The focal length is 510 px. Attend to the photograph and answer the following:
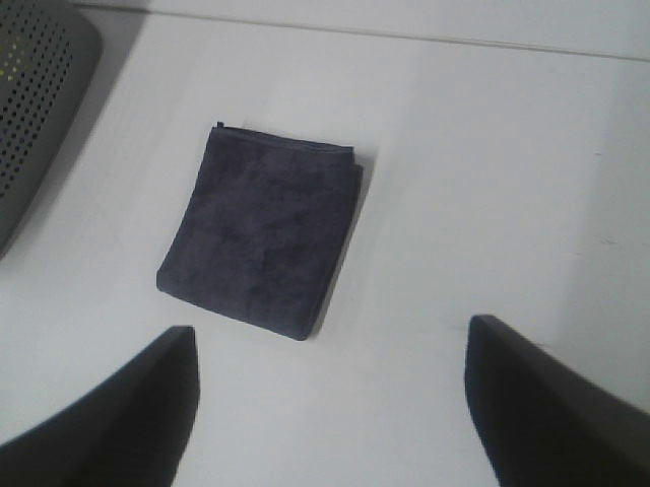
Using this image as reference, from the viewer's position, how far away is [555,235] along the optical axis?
1.205 ft

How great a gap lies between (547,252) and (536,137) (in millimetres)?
91

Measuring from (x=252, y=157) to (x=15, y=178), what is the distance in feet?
0.835

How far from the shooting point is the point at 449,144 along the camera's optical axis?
0.412 meters

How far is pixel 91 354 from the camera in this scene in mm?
456

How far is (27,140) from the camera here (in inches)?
20.06

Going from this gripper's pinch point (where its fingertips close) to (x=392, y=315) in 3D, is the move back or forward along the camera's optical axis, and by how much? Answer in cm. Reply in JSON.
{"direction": "forward", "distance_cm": 26.5}

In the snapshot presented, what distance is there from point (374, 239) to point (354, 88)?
0.142 m

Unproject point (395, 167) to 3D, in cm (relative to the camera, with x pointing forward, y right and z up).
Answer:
(42.0, 5.8, 4.8)

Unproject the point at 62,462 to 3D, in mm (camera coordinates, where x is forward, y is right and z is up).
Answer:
(66, -34, -31)

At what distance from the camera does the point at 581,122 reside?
15.18 inches

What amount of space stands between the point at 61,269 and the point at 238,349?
0.209 meters

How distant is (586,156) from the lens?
14.84 inches

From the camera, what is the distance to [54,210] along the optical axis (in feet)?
1.703

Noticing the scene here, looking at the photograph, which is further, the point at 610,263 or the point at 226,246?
the point at 226,246

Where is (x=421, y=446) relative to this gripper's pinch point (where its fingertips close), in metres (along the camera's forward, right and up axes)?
(0.233, 0.067, -0.121)

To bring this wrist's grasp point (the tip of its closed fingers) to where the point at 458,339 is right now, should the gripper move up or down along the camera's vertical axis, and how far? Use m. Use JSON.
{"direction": "down", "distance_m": 0.050}

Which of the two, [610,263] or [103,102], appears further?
[103,102]

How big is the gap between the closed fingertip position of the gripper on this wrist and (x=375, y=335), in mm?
272

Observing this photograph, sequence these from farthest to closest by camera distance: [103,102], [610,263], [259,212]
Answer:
[103,102]
[259,212]
[610,263]

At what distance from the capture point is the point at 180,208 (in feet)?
1.553

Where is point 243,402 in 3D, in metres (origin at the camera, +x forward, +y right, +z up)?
(0.401, -0.064, -0.139)

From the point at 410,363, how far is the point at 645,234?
0.602 ft

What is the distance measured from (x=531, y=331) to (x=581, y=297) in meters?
0.040

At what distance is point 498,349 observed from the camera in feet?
0.331

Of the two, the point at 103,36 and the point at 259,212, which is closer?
the point at 259,212

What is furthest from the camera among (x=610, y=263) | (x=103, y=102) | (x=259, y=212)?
(x=103, y=102)
